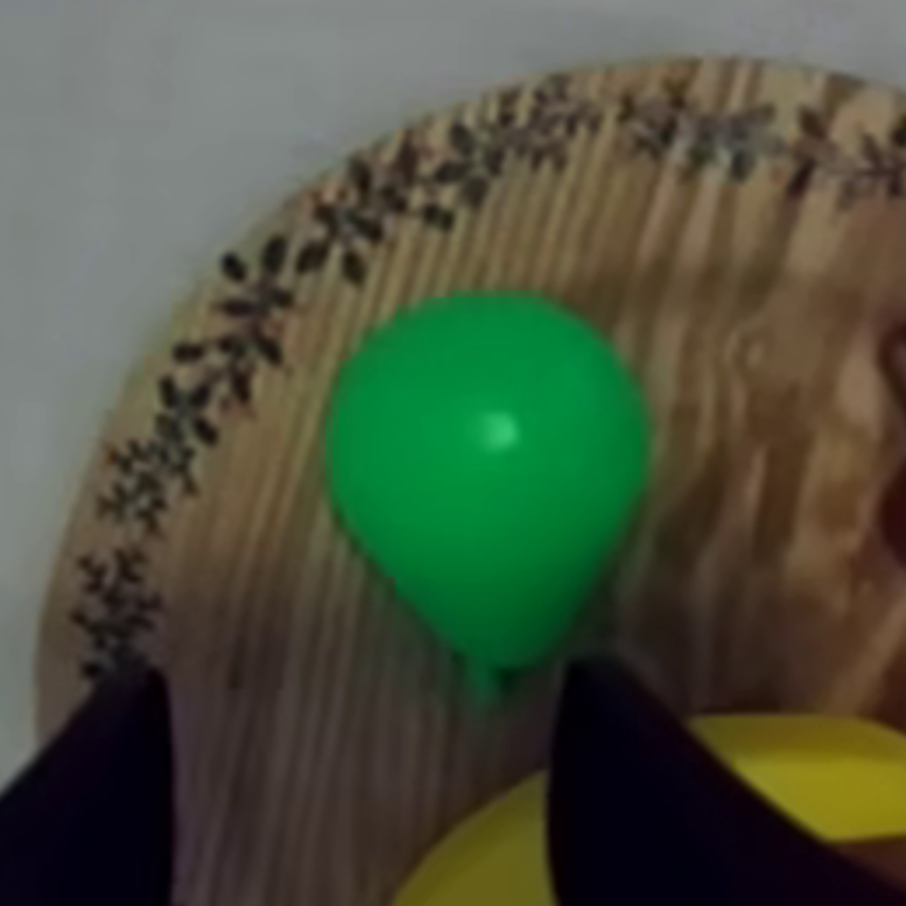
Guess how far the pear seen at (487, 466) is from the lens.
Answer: 0.273 m
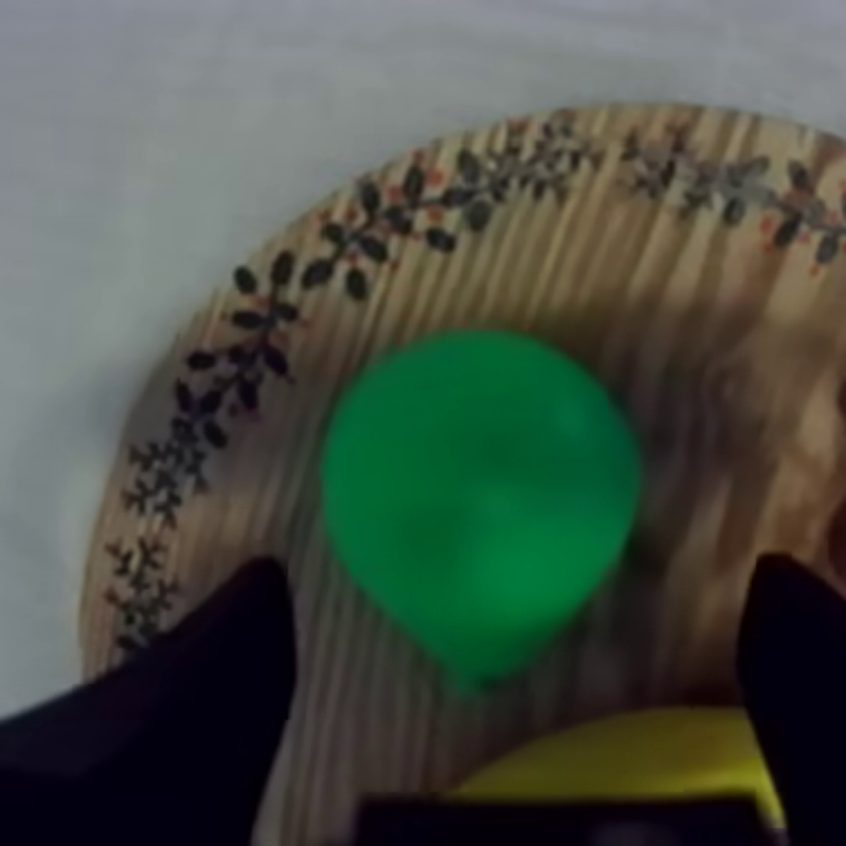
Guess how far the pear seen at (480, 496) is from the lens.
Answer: 0.171 m
